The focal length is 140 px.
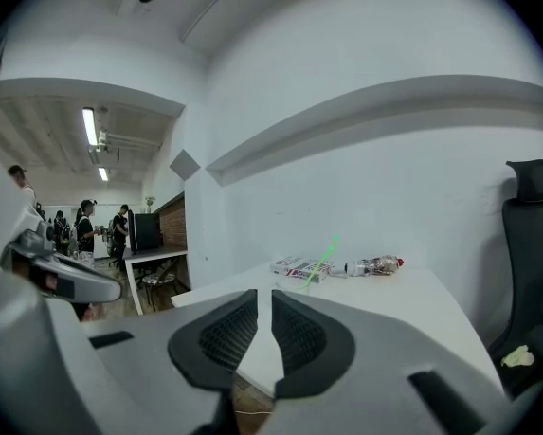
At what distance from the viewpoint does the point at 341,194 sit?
2.073ft

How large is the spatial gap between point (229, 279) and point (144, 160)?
4991 millimetres

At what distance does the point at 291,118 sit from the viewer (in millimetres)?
616

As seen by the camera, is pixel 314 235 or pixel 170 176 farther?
pixel 170 176

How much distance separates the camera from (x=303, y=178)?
744 mm

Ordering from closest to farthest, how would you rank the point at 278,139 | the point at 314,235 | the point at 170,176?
1. the point at 314,235
2. the point at 278,139
3. the point at 170,176

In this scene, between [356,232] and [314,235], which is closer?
[356,232]

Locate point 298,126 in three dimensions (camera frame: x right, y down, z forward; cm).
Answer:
(14.4, -47.8, 68.1)

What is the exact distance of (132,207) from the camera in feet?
13.883

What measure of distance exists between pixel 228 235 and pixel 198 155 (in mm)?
704

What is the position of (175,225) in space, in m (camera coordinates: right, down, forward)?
(-1.553, 0.116, 2.039)

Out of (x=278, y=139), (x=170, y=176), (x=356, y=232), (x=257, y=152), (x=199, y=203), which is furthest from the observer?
(x=170, y=176)

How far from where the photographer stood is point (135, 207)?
14.267ft

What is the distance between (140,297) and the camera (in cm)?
148.6

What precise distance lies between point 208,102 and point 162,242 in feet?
6.698

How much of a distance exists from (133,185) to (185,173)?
5719 millimetres

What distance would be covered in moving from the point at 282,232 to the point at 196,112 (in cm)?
128.5

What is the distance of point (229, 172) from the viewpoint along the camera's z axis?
111.6 centimetres

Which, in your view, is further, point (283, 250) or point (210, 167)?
point (210, 167)

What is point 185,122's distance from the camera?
0.975m

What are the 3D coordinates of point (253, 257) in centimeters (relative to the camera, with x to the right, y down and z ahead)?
(-12.5, 28.0, 97.5)

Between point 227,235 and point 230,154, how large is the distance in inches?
25.09

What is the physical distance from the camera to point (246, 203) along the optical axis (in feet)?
3.288
